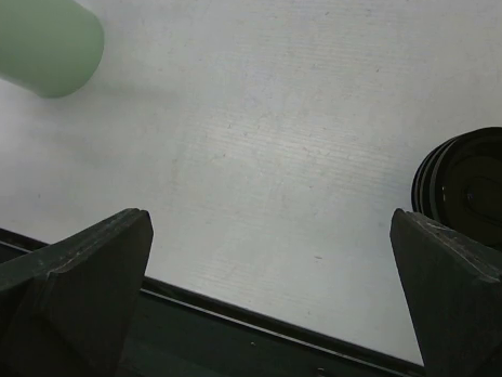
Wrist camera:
Which has fewer pixel columns between it and the image's left edge: the pale green paper cup at (1, 21) or the lid at (499, 191)?
=> the pale green paper cup
Reading the scene right to left like a line of text, which comes first, the lid at (499, 191) or the pale green paper cup at (1, 21)?
=> the lid
